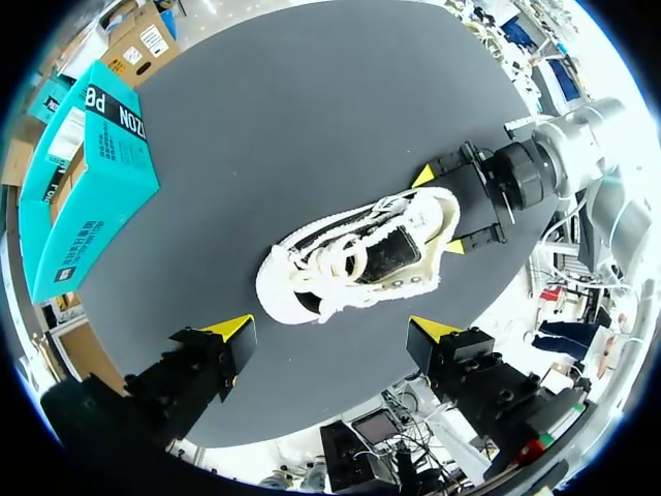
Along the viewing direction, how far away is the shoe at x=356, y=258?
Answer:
Approximately 19.4 centimetres.
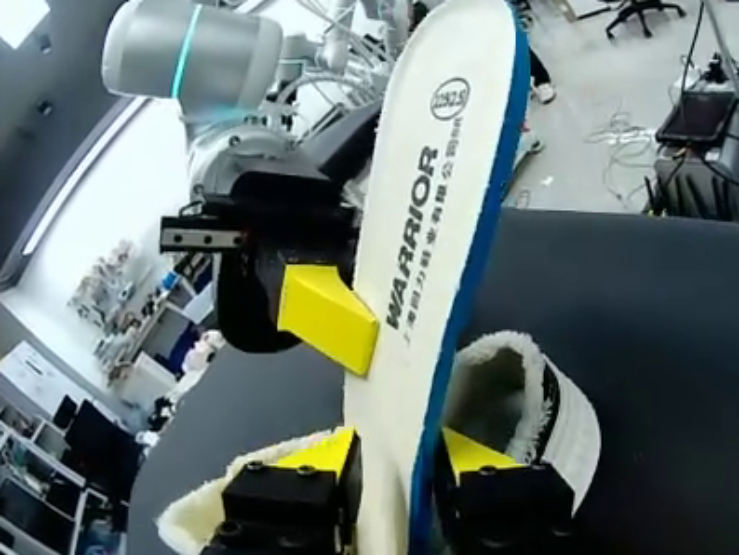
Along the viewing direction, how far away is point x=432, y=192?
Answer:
Approximately 9.1 centimetres.
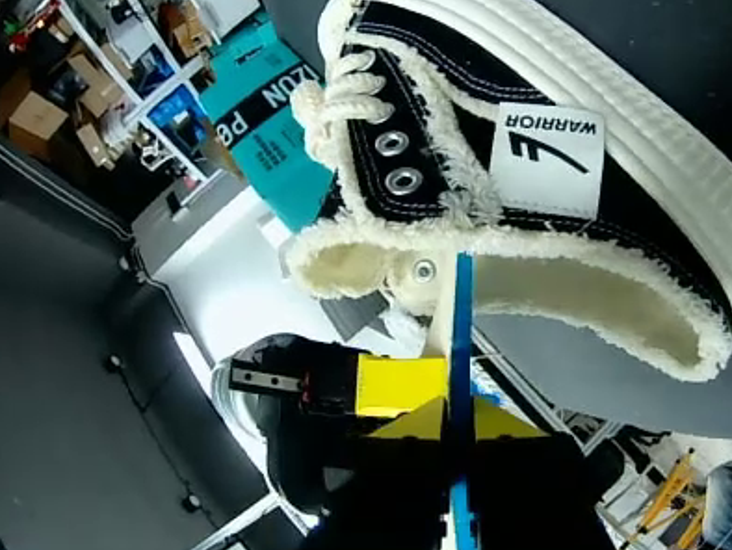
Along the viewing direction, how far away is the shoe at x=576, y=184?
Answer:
Approximately 9.7 centimetres.
